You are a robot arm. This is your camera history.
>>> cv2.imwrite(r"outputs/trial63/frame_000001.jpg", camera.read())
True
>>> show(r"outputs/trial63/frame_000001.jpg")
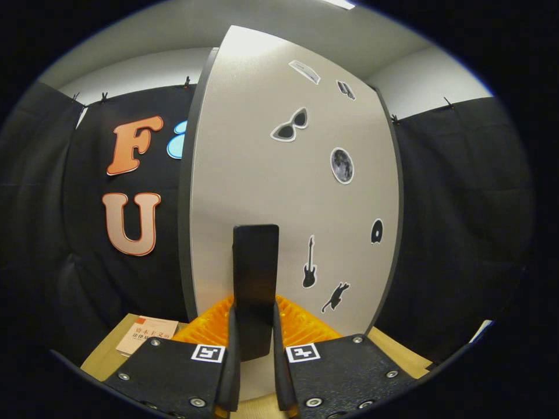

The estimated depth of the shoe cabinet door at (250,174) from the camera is 0.16m.
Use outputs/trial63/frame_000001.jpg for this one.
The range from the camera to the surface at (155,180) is 0.64m.
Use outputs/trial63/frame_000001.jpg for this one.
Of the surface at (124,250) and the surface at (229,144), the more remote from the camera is the surface at (124,250).
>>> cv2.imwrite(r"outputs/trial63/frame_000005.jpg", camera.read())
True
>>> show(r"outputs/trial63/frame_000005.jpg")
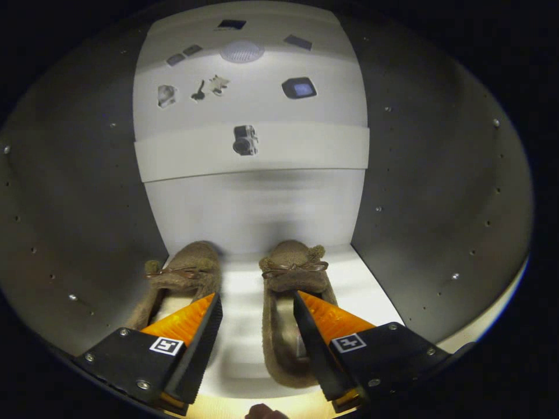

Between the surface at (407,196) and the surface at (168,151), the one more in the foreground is the surface at (407,196).
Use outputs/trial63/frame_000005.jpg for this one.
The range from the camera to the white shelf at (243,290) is 0.23m.
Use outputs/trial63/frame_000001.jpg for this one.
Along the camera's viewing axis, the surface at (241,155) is 0.16m out.
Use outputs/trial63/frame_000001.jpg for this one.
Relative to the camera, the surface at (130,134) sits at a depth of 0.61m.
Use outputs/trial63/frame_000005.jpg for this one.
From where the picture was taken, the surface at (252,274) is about 0.26m away.
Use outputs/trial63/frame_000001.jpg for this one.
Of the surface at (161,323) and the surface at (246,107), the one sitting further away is the surface at (161,323).
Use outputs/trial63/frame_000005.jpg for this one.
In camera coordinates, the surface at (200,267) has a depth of 0.19m.
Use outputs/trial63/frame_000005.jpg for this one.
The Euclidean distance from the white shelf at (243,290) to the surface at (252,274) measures 0.04m.
